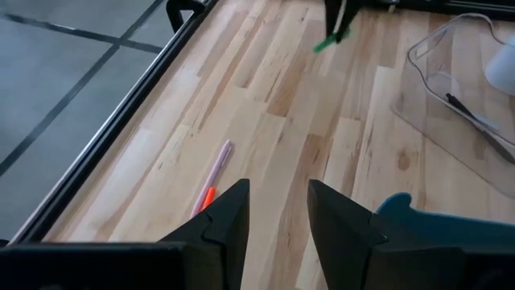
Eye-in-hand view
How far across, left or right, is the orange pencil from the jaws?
3.3 inches to the left
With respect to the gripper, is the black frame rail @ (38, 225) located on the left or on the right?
Left
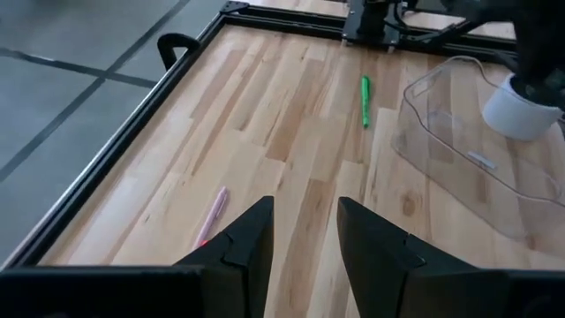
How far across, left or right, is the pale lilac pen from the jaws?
4.1 inches to the left
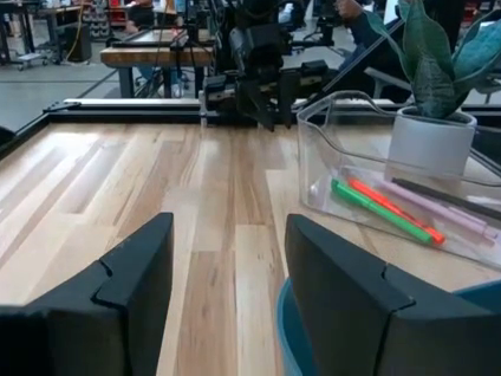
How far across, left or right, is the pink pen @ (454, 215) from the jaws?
10.6 inches to the right
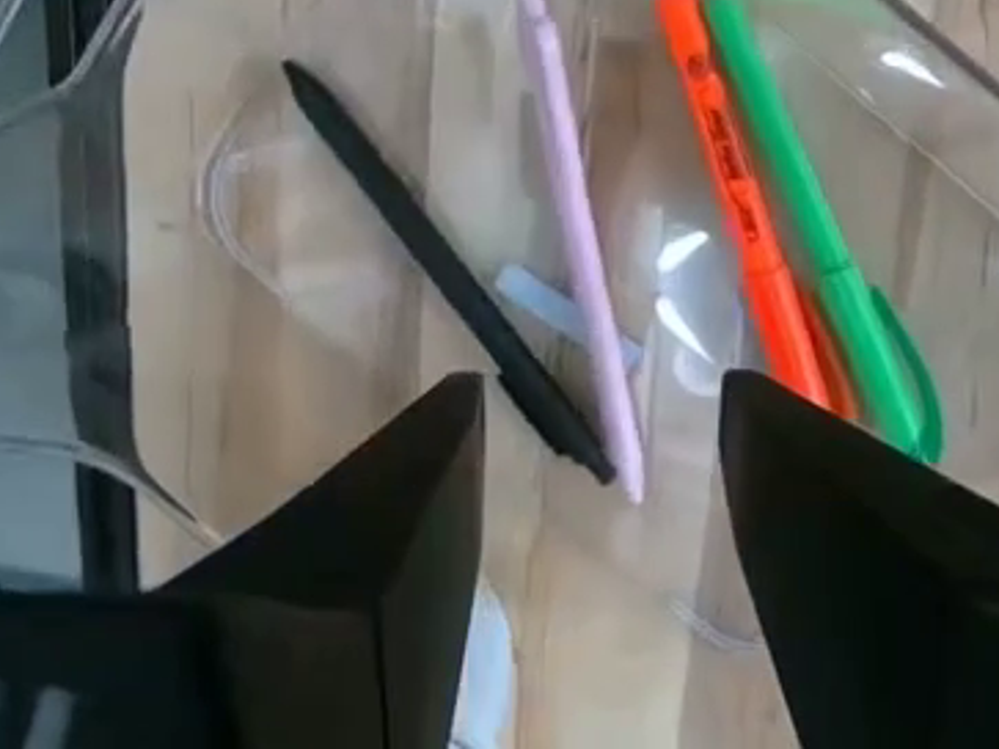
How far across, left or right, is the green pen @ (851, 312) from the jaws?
2.9 inches to the right
